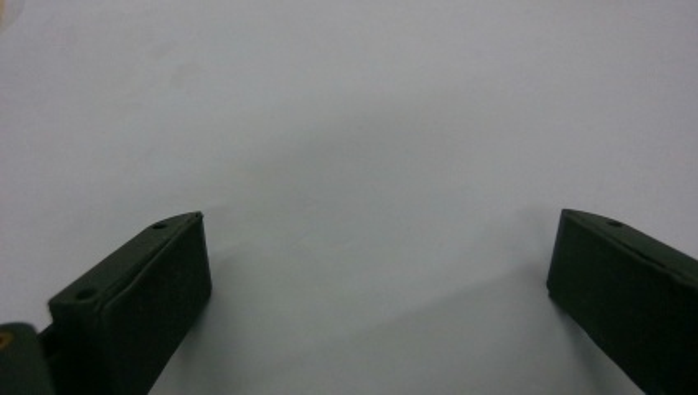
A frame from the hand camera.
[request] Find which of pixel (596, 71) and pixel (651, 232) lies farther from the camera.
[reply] pixel (596, 71)
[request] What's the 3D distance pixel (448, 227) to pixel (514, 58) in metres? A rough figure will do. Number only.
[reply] 0.08
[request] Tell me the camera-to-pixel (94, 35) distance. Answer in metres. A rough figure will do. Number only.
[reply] 0.15
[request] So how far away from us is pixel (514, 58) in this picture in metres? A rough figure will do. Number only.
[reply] 0.14
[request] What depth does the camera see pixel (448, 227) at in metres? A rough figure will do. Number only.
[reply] 0.11
